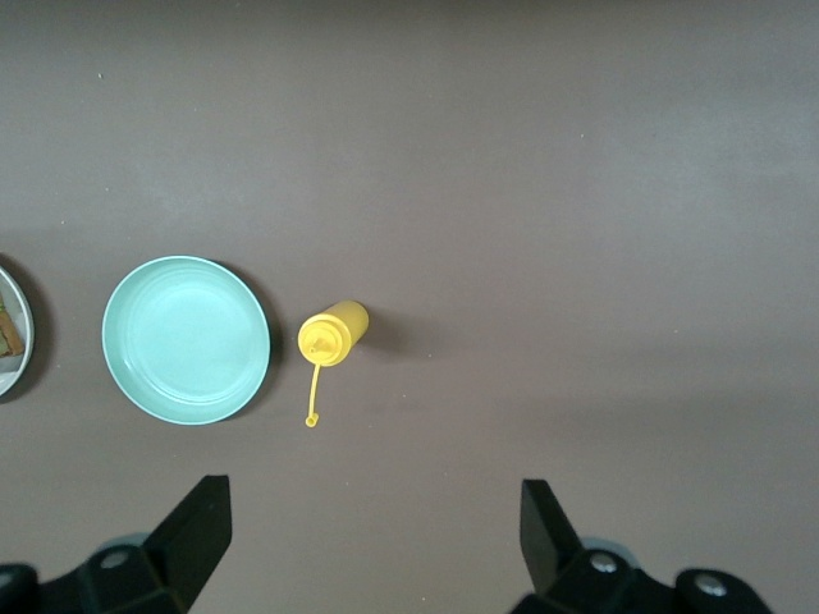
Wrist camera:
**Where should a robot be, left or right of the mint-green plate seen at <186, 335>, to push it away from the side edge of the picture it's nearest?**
left

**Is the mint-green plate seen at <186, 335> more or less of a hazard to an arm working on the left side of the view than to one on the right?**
more

